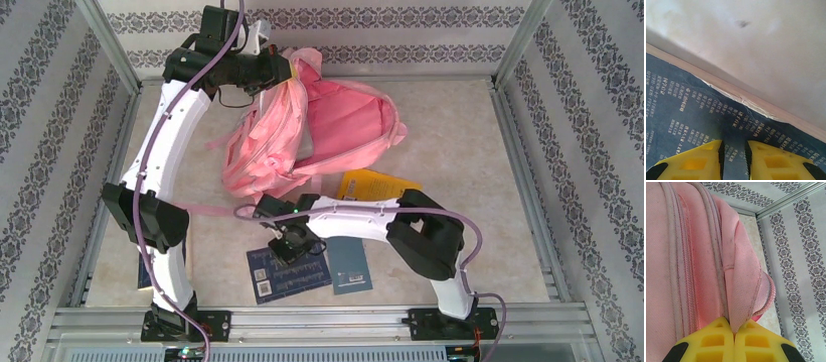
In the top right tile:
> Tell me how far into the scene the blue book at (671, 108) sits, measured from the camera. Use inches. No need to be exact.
4 in
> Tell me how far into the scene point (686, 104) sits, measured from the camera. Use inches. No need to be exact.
4 in
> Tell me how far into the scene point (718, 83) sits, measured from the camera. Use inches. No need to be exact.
3 in
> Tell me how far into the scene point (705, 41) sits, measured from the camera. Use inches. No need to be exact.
3 in
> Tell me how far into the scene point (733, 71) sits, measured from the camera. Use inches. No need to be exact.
3 in
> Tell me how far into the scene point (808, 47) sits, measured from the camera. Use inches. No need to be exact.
3 in
